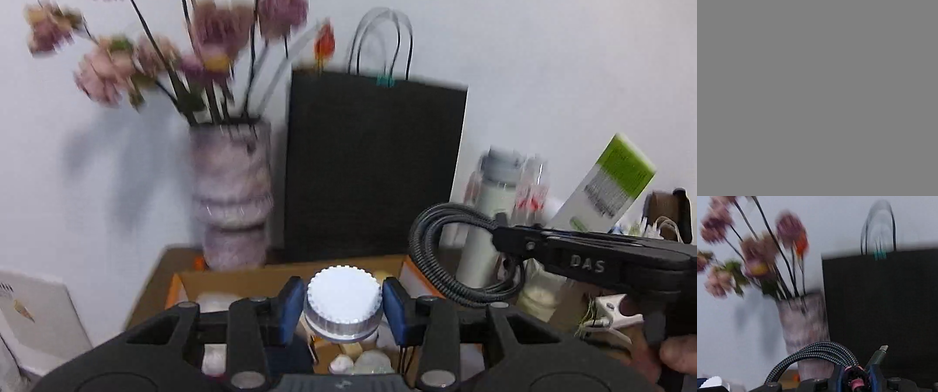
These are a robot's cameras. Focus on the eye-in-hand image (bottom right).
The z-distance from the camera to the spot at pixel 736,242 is 0.710m.
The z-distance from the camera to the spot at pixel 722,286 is 0.450m.
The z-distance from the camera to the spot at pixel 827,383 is 0.096m.
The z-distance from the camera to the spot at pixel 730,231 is 0.718m.
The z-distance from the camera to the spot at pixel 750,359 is 0.808m.
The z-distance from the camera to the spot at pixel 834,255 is 0.438m.
